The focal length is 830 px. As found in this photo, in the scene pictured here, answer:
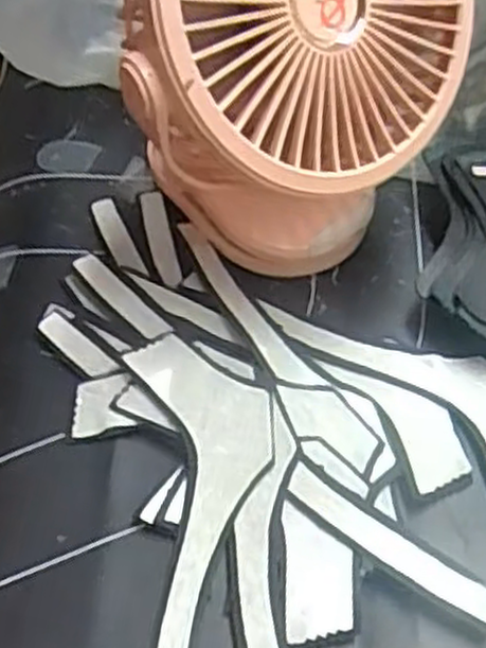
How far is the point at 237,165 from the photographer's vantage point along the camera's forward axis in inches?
12.24

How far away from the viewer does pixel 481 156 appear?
392mm

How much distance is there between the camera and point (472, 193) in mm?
383

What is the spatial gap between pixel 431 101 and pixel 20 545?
24.4 centimetres

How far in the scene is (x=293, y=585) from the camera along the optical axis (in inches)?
11.27

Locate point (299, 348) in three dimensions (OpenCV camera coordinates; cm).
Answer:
(2.4, 1.1, 35.7)

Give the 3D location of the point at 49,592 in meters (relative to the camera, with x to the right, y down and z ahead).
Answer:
(-0.072, 0.100, 0.298)

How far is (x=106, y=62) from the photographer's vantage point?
431mm

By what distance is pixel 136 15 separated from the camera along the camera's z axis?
321 millimetres

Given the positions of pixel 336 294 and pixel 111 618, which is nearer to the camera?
pixel 111 618

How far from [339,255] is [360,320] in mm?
36

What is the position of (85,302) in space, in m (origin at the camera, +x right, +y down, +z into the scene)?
(-0.070, -0.008, 0.376)

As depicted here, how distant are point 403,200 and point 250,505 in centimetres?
18.7

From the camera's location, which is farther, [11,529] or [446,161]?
[446,161]

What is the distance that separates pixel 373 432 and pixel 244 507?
0.06m

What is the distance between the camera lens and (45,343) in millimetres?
368

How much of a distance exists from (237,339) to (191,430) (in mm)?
51

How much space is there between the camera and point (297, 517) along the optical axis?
30.3cm

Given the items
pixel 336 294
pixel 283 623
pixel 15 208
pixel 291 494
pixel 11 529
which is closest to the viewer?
pixel 283 623

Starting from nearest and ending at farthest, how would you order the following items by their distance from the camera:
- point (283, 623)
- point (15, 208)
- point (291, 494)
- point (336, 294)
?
point (283, 623)
point (291, 494)
point (336, 294)
point (15, 208)

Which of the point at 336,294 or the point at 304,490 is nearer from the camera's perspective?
the point at 304,490

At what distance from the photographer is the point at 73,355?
36.1cm

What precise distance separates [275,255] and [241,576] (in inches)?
5.91
